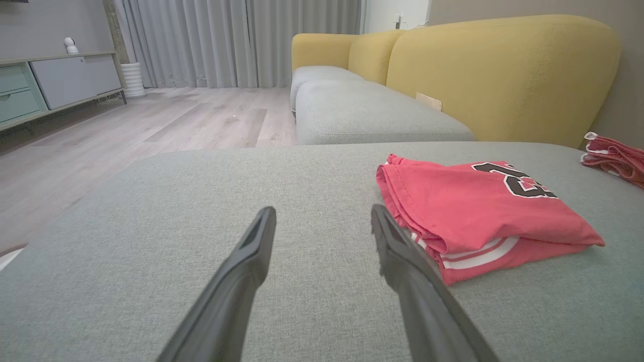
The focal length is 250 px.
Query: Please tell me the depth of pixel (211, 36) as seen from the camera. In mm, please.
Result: 3207 mm
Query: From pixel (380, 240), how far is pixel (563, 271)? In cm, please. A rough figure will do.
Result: 28 cm
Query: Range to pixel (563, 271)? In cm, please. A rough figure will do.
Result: 24 cm
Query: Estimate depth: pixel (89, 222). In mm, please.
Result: 294 mm
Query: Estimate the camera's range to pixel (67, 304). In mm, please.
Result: 199 mm
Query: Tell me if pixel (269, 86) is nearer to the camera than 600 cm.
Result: yes
